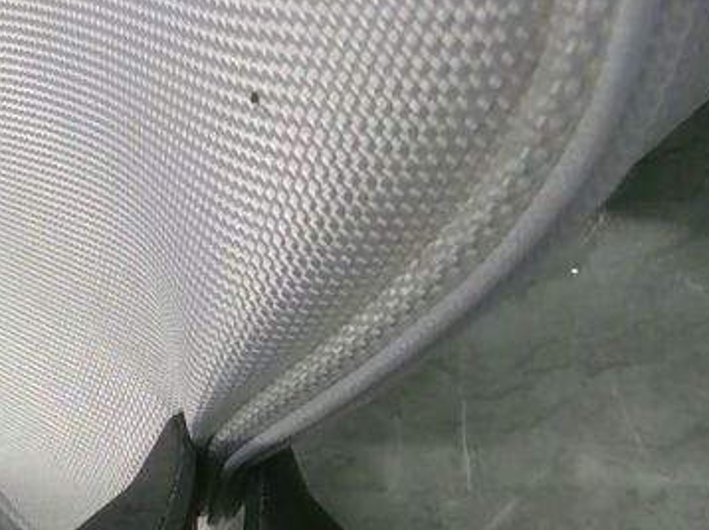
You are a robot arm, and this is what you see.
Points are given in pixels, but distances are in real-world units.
Going straight from pixel <585, 449> to pixel <288, 264> covers 0.12 metres.
Pixel <585, 449> has a depth from the camera of 0.19 metres.
Measured from the camera, the farther of pixel <189, 501> and pixel <614, 441> is pixel <614, 441>.
